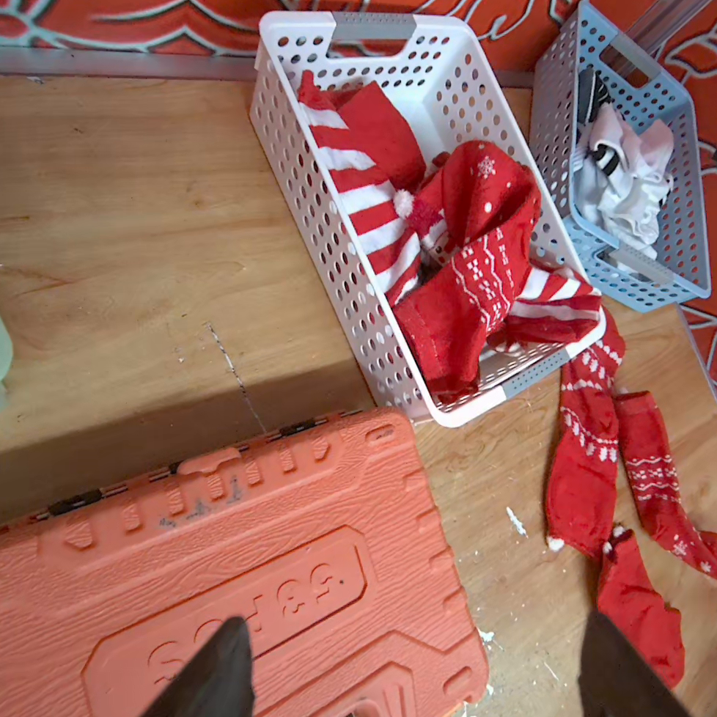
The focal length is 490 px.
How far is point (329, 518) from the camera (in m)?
0.298
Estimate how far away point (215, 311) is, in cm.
35.1
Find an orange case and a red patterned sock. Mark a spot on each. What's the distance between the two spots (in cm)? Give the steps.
Orange case: at (40, 635), depth ≈ 22.0 cm
Red patterned sock: at (632, 604), depth ≈ 46.1 cm
Offset in the image plane ≈ 38.4 cm
Depth offset = 46.1 − 22.0 = 24.1 cm
Distance = √(offset in the image plane² + depth offset²) = √(38.4² + 24.1²) = 45.3 cm
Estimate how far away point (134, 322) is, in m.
0.323
